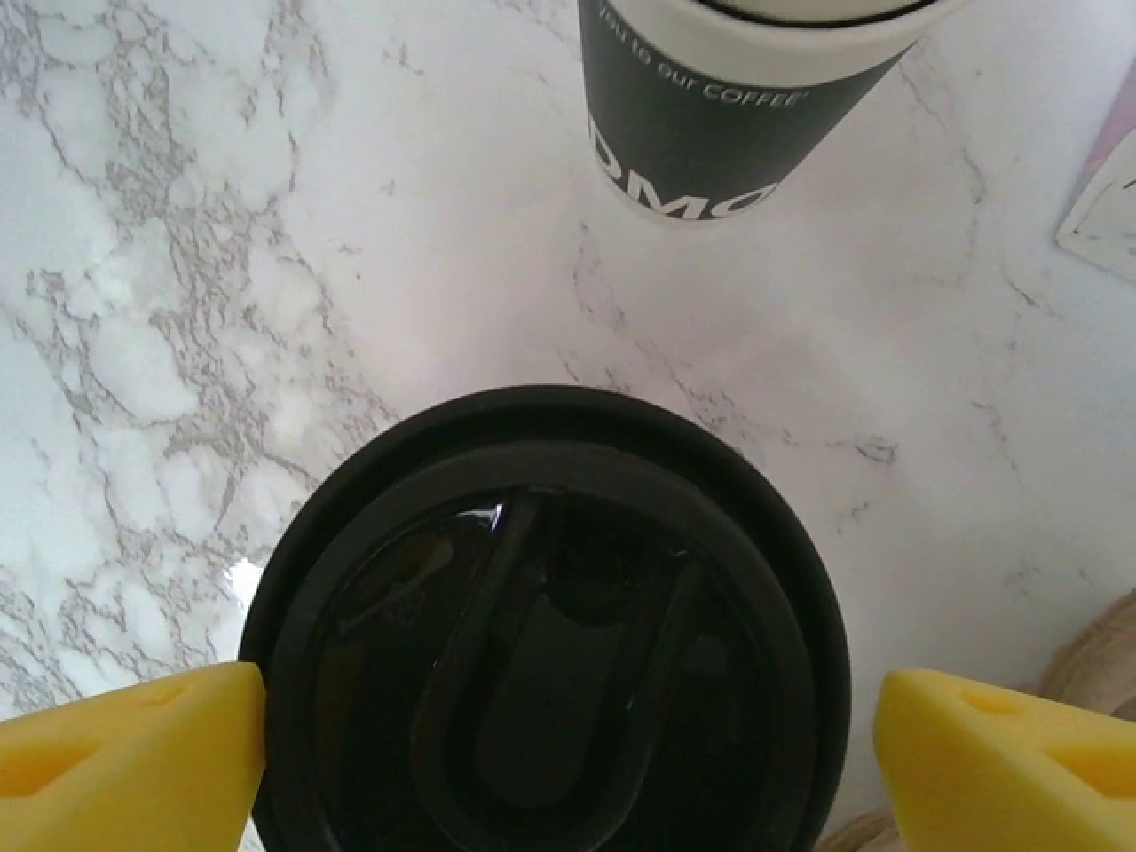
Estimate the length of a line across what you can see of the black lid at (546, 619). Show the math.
Real size ≈ 8.3 cm
Edges: (249, 619), (838, 619)
Size in pixels = 838 − 249 = 589 px
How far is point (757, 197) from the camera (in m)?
0.204
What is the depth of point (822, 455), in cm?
21.6
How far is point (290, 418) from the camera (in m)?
0.214
